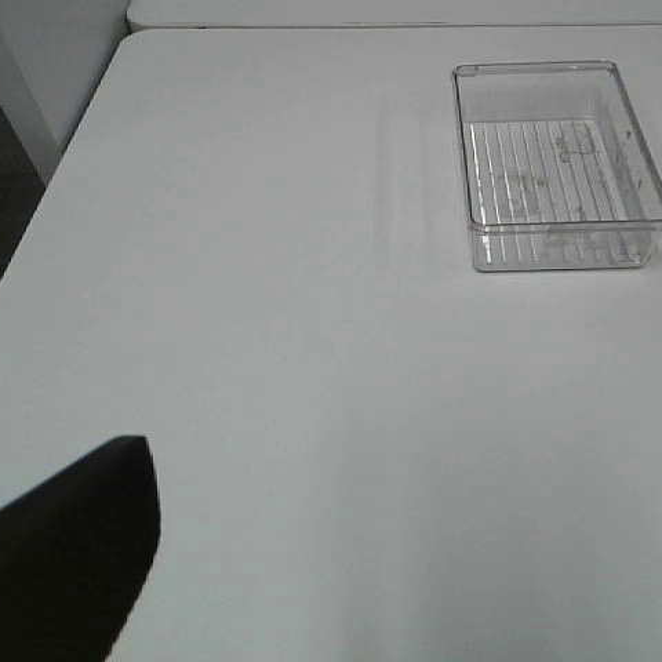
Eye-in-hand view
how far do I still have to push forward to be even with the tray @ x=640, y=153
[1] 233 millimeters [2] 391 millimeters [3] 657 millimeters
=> 2
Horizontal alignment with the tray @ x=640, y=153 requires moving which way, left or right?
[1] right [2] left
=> 1
